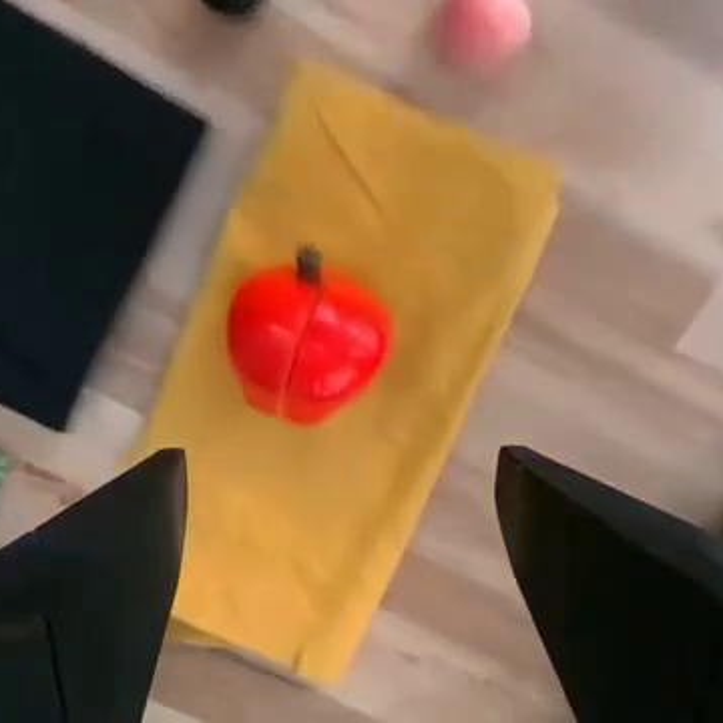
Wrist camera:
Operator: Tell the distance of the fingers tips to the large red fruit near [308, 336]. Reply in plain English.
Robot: The separation between the fingertips and the large red fruit near [308, 336] measures 11.6 cm.
